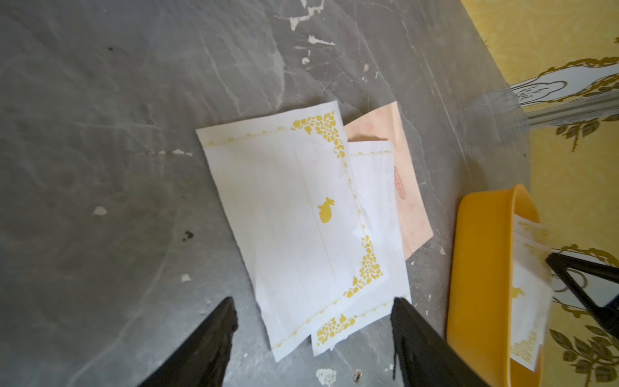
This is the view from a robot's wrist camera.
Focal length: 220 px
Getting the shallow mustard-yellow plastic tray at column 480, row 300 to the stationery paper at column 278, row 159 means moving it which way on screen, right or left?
left
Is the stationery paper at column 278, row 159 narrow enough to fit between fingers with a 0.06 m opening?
nope
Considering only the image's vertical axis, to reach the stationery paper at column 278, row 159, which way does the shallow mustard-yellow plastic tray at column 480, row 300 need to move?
up
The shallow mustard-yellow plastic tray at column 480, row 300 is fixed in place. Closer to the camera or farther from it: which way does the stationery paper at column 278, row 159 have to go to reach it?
farther
